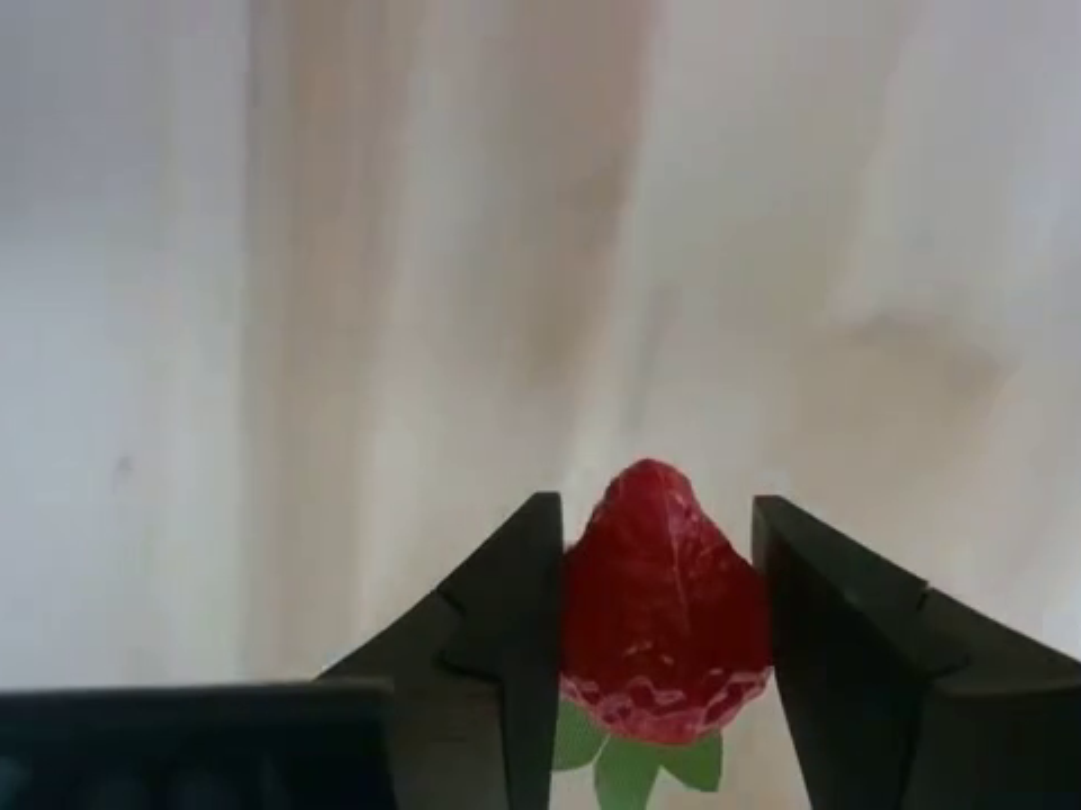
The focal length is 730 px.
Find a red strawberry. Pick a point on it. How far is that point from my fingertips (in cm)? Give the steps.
Where the fingertips would meet: at (681, 526), depth ≈ 10.9 cm
Red strawberry: at (667, 617), depth ≈ 9.3 cm
Ahead = object depth − fingertip depth = 9.3 − 10.9 = -1.6 cm
Right of the fingertips ≈ -0.3 cm
Down from the fingertips ≈ 0.9 cm
Distance = √(ahead² + right² + down²) = √((-1.6)² + (-0.3)² + 0.9²) = 1.9 cm
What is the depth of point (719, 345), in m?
0.155
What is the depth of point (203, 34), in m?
0.135
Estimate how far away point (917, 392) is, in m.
0.159
